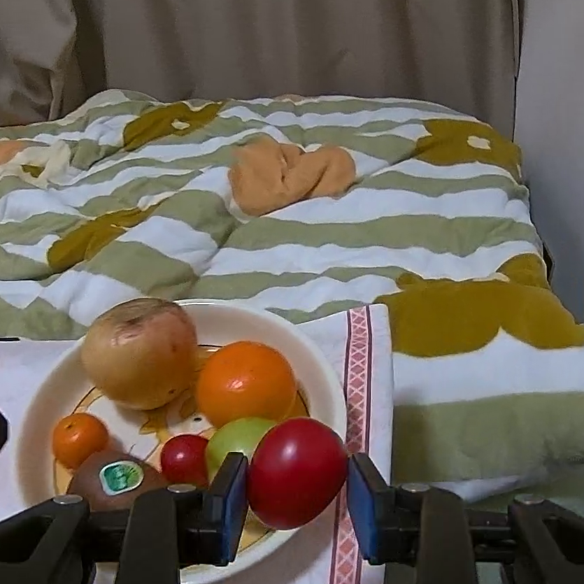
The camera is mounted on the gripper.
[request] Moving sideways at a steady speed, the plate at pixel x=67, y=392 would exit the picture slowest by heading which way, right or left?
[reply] Right
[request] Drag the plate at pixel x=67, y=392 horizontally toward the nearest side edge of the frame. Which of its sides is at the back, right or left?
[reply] Right
